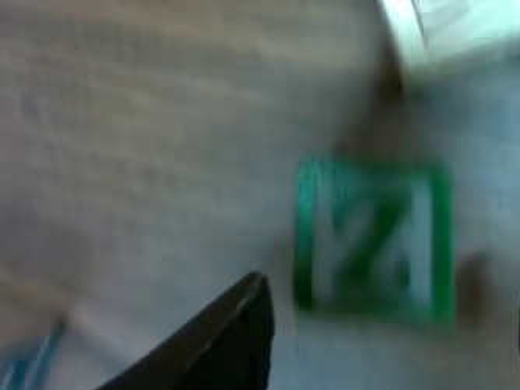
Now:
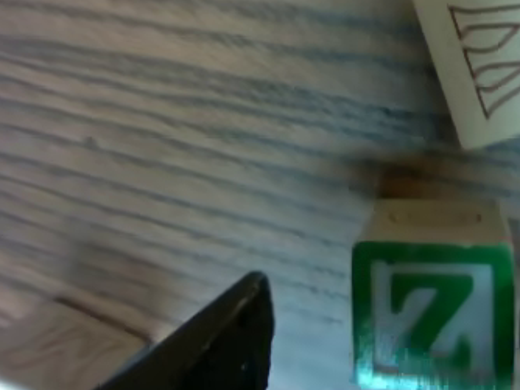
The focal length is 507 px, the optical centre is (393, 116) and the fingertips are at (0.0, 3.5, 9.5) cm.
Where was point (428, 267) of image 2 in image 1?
[368, 181]
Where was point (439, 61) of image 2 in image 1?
out of view
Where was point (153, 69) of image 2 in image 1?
[107, 31]
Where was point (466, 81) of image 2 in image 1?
[408, 8]
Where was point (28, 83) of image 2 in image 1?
out of view
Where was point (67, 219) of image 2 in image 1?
out of view
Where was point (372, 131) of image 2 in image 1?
[320, 94]
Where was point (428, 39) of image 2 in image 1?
out of view
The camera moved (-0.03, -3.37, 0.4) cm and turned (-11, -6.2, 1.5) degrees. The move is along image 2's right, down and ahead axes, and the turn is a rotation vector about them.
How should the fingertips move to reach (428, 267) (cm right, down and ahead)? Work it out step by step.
In image 1: (368, 181)
Lens distortion: small
Without the rotation = (368, 181) rotated by (11, 6.2, -1.5) degrees = (423, 83)
Shift in y = 83 - 267 = -184 px
Pixels from centre = 83 - 116 = -33 px
Depth = (focal length * move down - pixels from centre * move ahead) / shift = (507 * (-3.37) - (-33) * 0.4) / (-184) = (-1708.59 - (-13.2)) / (-184) = -1695.39 / (-184) = 9.2 cm
Right of the camera = (x - centre x) * depth / focal length = (428 - 393) * 9.2 / 507 = 0.6 cm
Down from the camera = (y - centre y) * depth / focal length = (267 - 116) * 9.2 / 507 = 2.7 cm
Offset = (right, down, depth) - fingertips = (0.6, 2.7, 9.2) - (0.0, 3.5, 9.5) = (0.6, -0.8, -0.3) cm
If I closed now, would that point be between the fingertips? yes
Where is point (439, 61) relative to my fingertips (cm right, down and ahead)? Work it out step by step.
In image 1: out of view, so can't triangulate
Estimated depth ~ 8.9 cm
Right of the camera = (x - centre x) * depth / focal length = (439 - 393) * 8.9 / 507 = 0.8 cm
Down from the camera = (y - centre y) * depth / focal length = (61 - 116) * 8.9 / 507 = -1.0 cm
Offset = (right, down, depth) - fingertips = (0.8, -1.0, 8.9) - (0.0, 3.5, 9.5) = (0.8, -4.5, -0.6) cm
If I closed now, would that point be between the fingertips? no
